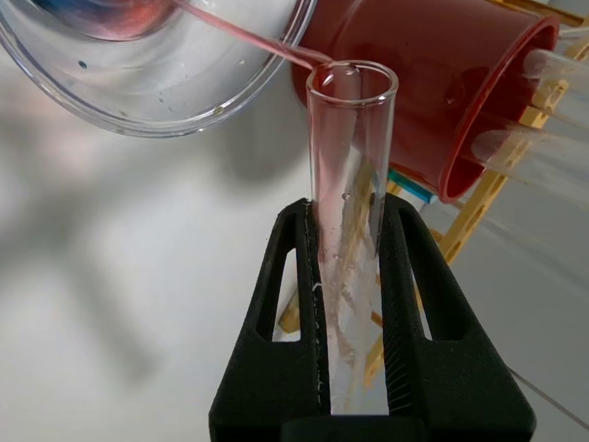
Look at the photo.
The distance from the camera to the point at x=516, y=415 is 0.09 m.
From where the picture was taken, the point at x=277, y=37 is about 0.18 m away.
Looking at the point at x=457, y=170 and the point at x=424, y=59, the one further back is the point at x=457, y=170.
The distance from the camera to the point at x=284, y=328 is 0.37 m.
The point at x=78, y=135 and the point at x=196, y=337 are 0.17 m apart.
Looking at the point at x=196, y=337 and the point at x=78, y=135, the one further back is the point at x=196, y=337.
The actual distance between the point at x=284, y=328 and the point at x=457, y=170 is close to 0.23 m.
